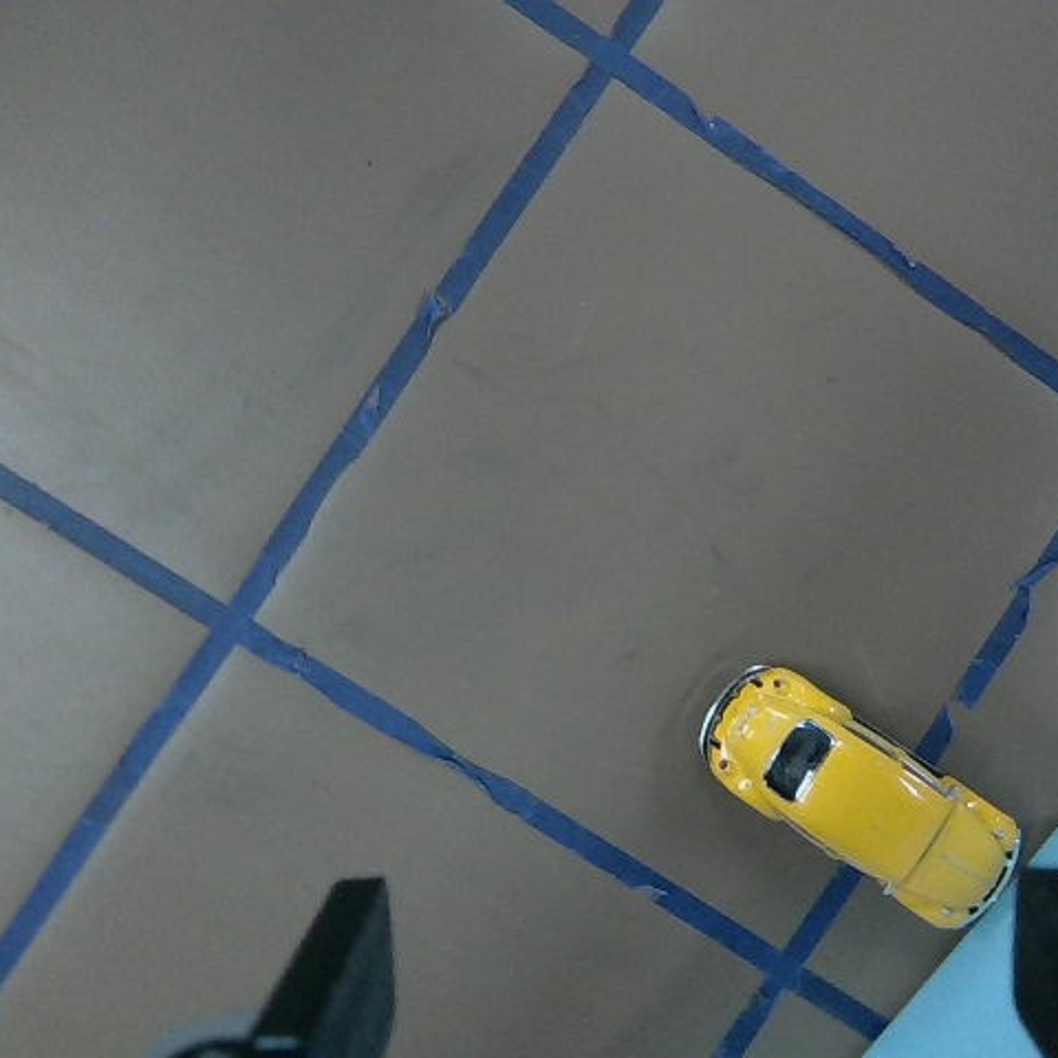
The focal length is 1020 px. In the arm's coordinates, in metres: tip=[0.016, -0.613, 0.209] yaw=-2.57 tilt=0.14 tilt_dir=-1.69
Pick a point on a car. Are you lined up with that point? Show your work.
Car: at (787, 748)
Spot straight below the gripper: (605, 697)
Error right in the picture: about 0.060 m
Error up in the picture: about -0.015 m
Picture right, in the arm's axes = (cos(yaw), sin(yaw)) = (cos(-2.57), sin(-2.57)) = (-0.841, -0.541)
Picture up, in the arm's axes = (-sin(yaw), cos(yaw)) = (0.541, -0.841)
Move = error right * picture right + error up * picture up = 0.060 * (-0.841, -0.541) + (-0.015) * (0.541, -0.841) = (-0.059, -0.020) m
New position = tip + move = (0.016, -0.613) + (-0.059, -0.020) = (-0.043, -0.633) m
Length of the move = sqrt((-0.059)^2 + (-0.020)^2) = 0.062 m
Lined up (within 0.02 m)? 0.062 >= 0.02, so no
